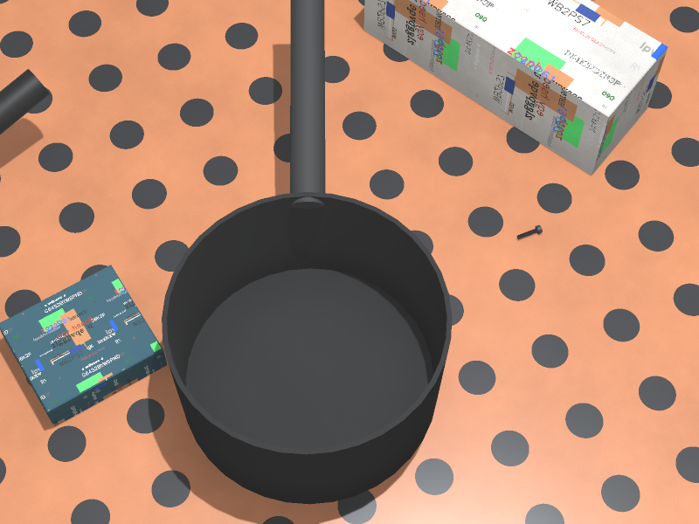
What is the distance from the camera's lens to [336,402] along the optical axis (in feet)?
3.024

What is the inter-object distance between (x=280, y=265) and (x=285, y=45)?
0.188 metres

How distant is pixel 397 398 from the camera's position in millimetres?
923

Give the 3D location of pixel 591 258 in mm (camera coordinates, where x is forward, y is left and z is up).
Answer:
(976, -163, 3)

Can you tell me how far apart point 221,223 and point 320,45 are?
0.445ft

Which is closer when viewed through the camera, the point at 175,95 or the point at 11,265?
the point at 11,265

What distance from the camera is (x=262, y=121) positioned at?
1.025 meters

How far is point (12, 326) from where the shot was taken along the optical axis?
92.0cm

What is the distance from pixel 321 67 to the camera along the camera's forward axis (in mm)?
918

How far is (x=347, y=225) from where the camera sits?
2.987 feet

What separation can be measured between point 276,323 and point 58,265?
0.505 ft

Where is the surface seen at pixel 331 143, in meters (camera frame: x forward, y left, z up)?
(1.017, 0.013, 0.083)

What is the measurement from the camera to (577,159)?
1.002m

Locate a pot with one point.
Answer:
(307, 323)

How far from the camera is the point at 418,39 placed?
3.353 ft

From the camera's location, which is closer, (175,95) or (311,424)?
(311,424)

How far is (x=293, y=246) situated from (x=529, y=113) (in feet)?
0.639

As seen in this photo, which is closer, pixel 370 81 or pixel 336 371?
pixel 336 371
